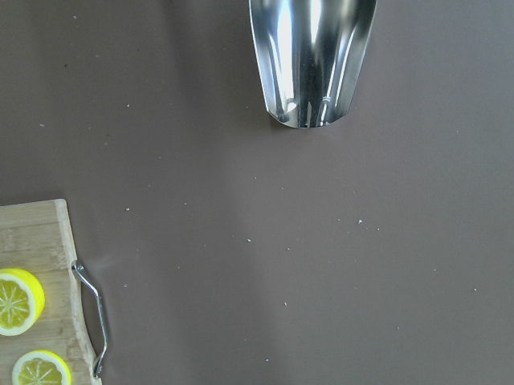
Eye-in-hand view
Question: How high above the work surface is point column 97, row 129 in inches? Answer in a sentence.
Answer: Its height is 0.0 inches.

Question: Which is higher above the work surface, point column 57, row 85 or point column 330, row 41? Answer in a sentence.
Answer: It's point column 330, row 41.

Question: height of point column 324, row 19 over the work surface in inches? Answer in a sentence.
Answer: Its height is 0.9 inches.

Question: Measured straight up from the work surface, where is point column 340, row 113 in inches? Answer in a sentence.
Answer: It's 0.6 inches up.

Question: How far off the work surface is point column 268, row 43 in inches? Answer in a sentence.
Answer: Its height is 1.1 inches.

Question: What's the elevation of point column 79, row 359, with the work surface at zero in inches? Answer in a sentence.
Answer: Its height is 0.6 inches.

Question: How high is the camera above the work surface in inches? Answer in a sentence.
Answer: The camera is at 13.3 inches.

